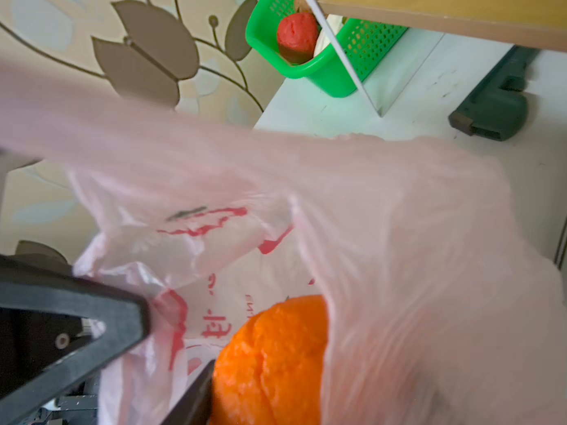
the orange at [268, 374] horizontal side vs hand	Left
